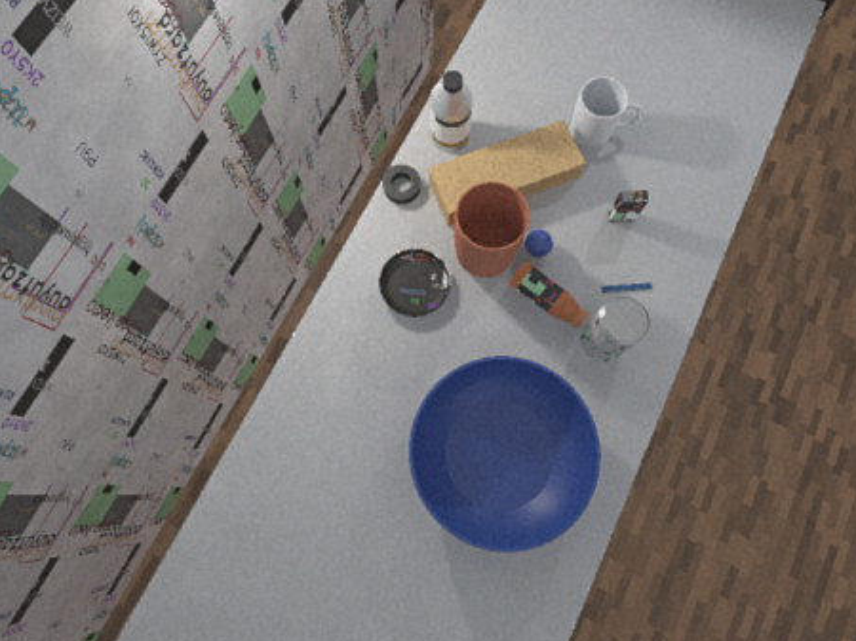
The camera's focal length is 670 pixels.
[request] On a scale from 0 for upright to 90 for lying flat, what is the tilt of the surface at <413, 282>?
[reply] 90 deg
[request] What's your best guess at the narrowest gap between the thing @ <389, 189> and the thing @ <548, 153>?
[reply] 1.3 centimetres
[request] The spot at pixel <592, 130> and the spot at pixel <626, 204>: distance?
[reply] 13.5 centimetres
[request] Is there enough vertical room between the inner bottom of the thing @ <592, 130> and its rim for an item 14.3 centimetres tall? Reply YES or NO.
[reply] NO
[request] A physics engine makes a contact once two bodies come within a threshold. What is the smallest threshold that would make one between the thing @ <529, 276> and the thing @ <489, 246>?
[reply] 1.5 centimetres
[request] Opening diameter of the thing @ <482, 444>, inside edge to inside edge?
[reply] 24.0 centimetres
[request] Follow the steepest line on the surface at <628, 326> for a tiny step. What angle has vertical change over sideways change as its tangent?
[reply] 0 deg
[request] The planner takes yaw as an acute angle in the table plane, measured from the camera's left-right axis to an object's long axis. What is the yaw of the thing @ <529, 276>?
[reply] 39 deg
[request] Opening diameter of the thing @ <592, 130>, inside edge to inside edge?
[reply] 6.7 centimetres
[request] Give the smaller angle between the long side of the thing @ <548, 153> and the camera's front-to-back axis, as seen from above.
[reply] 69 deg
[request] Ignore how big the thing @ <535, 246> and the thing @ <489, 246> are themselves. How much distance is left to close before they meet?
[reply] 1.2 centimetres
